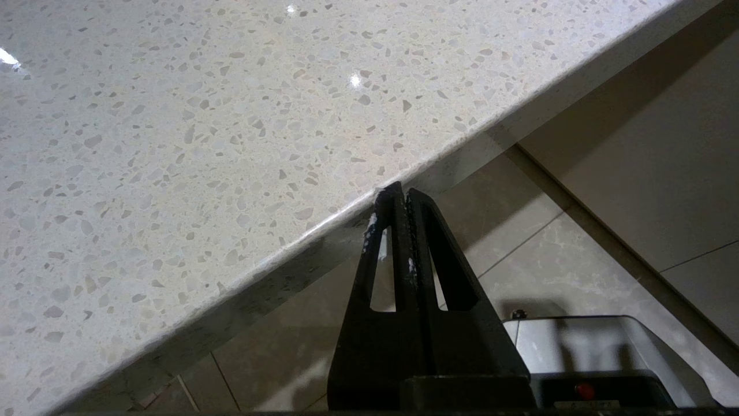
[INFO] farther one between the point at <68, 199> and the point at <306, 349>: the point at <306, 349>
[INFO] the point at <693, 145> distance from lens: 65.5 cm
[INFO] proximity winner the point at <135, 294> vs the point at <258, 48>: the point at <135, 294>
